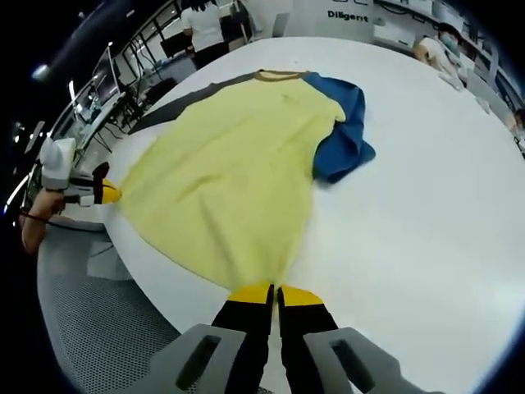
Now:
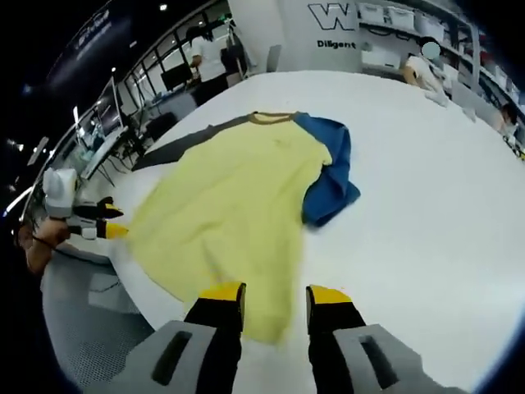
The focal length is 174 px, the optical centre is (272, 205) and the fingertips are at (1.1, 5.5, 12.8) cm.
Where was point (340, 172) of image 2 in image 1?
[353, 130]
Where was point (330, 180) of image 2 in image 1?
[343, 136]
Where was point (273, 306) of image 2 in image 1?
[275, 269]
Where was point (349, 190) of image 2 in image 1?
[363, 149]
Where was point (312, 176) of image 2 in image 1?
[324, 131]
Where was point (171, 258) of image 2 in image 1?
[166, 216]
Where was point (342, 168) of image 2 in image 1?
[356, 127]
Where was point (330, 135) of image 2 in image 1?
[342, 93]
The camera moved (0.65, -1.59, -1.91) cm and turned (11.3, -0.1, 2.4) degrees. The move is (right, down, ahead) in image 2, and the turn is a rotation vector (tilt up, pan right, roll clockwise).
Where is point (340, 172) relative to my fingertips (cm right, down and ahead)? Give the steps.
Same point in image 1: (353, 130)
Lens distortion: too large to triangulate
Depth by eye ~ 22.5 cm
Right of the camera ~ 9.4 cm
Down from the camera ~ -4.5 cm
Offset = (right, down, depth) - fingertips = (9.4, -4.5, 22.5) - (1.1, 5.5, 12.8) = (8.3, -10.0, 9.7) cm
If I closed now, would that point be between the fingertips? no
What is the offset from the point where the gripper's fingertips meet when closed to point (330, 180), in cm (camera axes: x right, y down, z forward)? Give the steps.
Same point in image 1: (343, 136)
Lens distortion: too large to triangulate
Depth by eye ~ 22.4 cm
Right of the camera ~ 7.8 cm
Down from the camera ~ -3.4 cm
Offset = (right, down, depth) - fingertips = (7.8, -3.4, 22.4) - (1.1, 5.5, 12.8) = (6.7, -8.9, 9.6) cm
If I closed now, would that point be between the fingertips? no
